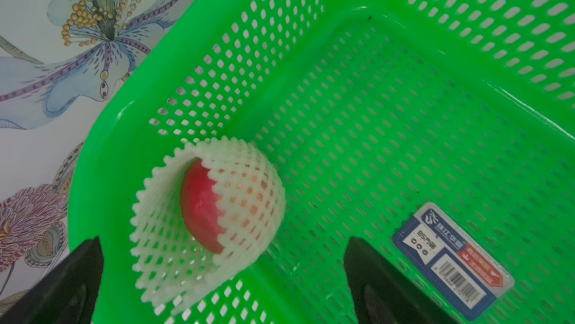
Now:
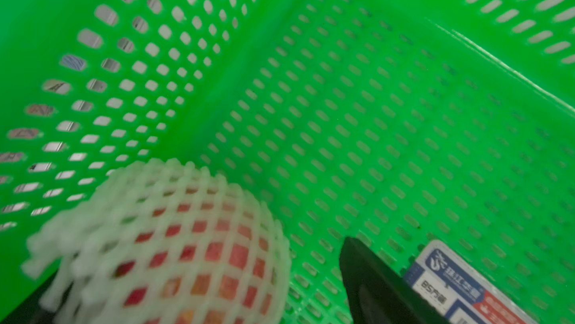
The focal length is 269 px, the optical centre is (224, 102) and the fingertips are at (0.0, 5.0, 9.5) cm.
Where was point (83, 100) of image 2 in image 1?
[204, 80]
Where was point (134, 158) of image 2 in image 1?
[215, 127]
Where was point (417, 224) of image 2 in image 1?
[416, 190]
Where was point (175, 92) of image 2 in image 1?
[245, 88]
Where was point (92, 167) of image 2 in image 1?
[195, 124]
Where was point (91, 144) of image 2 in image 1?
[199, 108]
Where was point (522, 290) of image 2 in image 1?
[498, 247]
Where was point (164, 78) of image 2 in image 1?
[241, 77]
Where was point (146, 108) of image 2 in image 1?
[228, 94]
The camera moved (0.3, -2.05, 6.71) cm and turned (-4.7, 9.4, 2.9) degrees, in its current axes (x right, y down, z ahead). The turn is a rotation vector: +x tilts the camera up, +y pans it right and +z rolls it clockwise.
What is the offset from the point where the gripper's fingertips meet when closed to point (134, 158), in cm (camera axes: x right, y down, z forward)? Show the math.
Match in image 1: (215, 127)
Lens distortion: small
With the camera's turn undone = (215, 127) rotated by (4.7, -9.4, -2.9) degrees = (171, 107)
Shift in y = 107 − 158 = -51 px
Pixels from centre = 107 − 102 = 5 px
Depth = (focal length × move down − pixels from centre × move ahead) ÷ shift = (269 × (-2.05) − 5 × 6.71) ÷ (-51) = (-551.45 − 33.55) ÷ (-51) = -585 ÷ (-51) = 11.5 cm
Right of the camera ≈ -3.9 cm
Down from the camera ≈ 2.2 cm
Offset = (right, down, depth) − fingertips = (-3.9, 2.2, 11.5) − (0.0, 5.0, 9.5) = (-3.9, -2.8, 2.0) cm
Between the fingers? no
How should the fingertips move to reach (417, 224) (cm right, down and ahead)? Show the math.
Match in image 1: (416, 190)
Lens distortion: small
With the camera's turn undone = (416, 190) rotated by (4.7, -9.4, -2.9) degrees = (356, 152)
Shift in y = 152 − 224 = -72 px
Pixels from centre = 152 − 102 = 50 px
Depth = (focal length × move down − pixels from centre × move ahead) ÷ shift = (269 × (-2.05) − 50 × 6.71) ÷ (-72) = (-551.45 − 335.5) ÷ (-72) = -886.95 ÷ (-72) = 12.3 cm
Right of the camera ≈ 8.9 cm
Down from the camera ≈ 5.3 cm
Offset = (right, down, depth) − fingertips = (8.9, 5.3, 12.3) − (0.0, 5.0, 9.5) = (8.9, 0.3, 2.8) cm
Between the fingers? no
